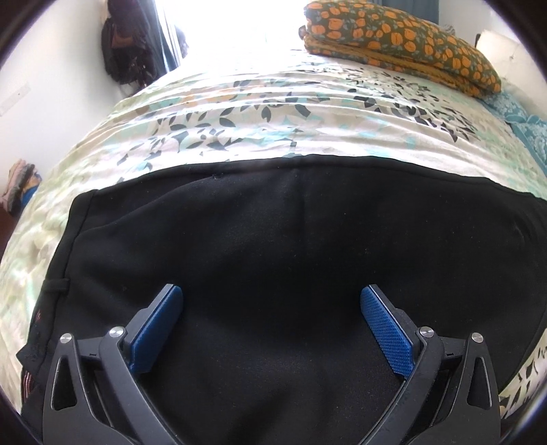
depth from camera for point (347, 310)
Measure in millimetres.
Depth: 97 millimetres.
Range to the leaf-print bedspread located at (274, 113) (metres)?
It's roughly 0.229 metres from the lens.
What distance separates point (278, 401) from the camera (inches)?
2.8 inches or so.
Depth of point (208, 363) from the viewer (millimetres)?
Close to 84 millimetres.
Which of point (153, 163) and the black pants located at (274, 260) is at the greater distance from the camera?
That would be point (153, 163).
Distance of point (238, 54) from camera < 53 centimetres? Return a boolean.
False
